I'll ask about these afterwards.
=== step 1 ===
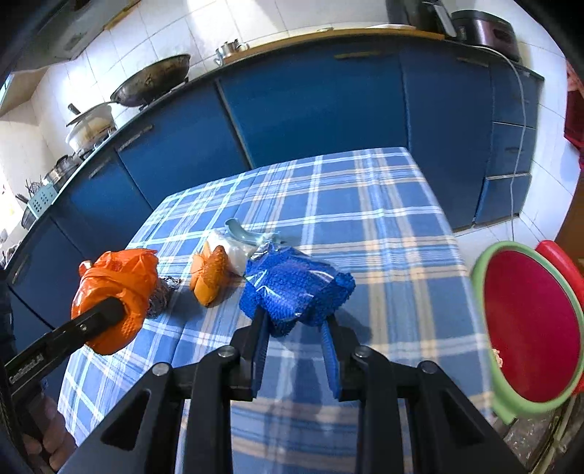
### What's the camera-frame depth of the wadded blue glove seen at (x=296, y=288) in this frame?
The camera is 9.9 centimeters from the wadded blue glove seen at (x=296, y=288).

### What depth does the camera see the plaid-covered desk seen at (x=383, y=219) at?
Depth: 22.6 centimeters.

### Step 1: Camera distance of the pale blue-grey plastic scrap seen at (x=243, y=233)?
25.9 centimeters from the camera.

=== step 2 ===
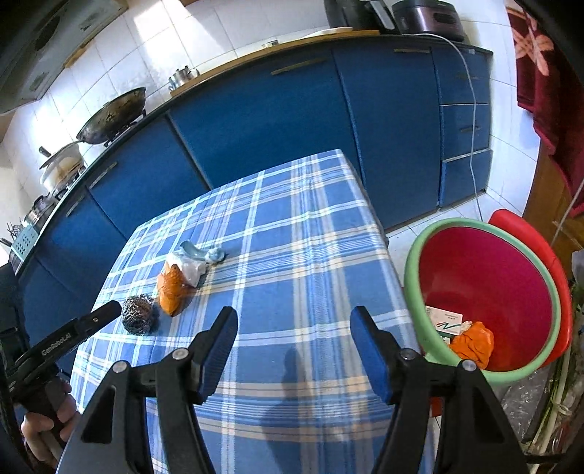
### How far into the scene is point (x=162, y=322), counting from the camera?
Depth: 23.7 centimeters.

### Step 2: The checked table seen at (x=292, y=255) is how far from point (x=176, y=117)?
Best guess: 51.3 centimeters.

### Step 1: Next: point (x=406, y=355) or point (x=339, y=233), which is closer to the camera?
Point (x=406, y=355), it seems.

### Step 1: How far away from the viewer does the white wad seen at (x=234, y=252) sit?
I'd estimate 21.0 centimeters.

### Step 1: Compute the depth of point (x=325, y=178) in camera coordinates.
Close to 31.5 centimeters.

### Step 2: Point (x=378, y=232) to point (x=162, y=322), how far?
About 27.7 centimeters.

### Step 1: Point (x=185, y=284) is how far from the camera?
Depth: 24.7 centimeters.

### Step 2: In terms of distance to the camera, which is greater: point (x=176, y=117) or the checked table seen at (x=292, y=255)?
I'd go with point (x=176, y=117).

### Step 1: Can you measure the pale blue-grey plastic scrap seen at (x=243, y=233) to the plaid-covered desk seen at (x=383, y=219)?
Roughly 16.1 centimeters.

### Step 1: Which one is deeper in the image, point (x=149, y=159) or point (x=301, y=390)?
Point (x=149, y=159) is farther.

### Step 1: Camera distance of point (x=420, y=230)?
It's roughly 20.1 centimeters from the lens.

